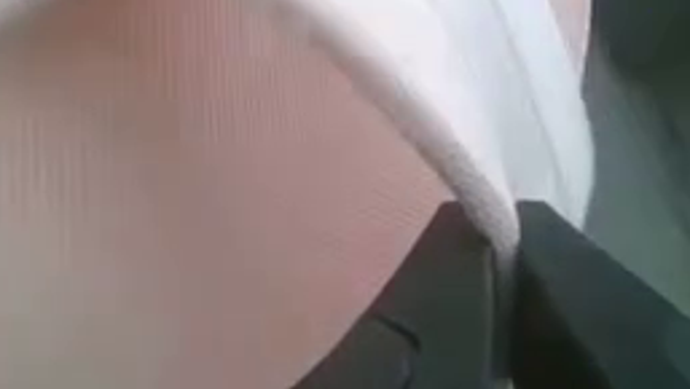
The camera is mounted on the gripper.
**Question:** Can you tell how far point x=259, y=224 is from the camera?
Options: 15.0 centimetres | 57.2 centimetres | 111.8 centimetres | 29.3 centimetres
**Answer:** 15.0 centimetres

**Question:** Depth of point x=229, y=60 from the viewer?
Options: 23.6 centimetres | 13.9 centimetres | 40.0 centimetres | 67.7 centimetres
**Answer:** 13.9 centimetres

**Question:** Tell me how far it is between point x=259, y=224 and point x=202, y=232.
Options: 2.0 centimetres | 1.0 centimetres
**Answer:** 1.0 centimetres

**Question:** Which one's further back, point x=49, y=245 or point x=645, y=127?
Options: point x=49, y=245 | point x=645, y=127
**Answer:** point x=645, y=127

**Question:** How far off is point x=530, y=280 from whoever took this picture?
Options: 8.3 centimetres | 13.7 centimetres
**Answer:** 8.3 centimetres

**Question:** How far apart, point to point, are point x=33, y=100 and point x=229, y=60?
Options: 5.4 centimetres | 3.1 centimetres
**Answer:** 3.1 centimetres

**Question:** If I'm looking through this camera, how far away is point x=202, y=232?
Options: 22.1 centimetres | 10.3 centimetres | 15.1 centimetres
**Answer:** 15.1 centimetres

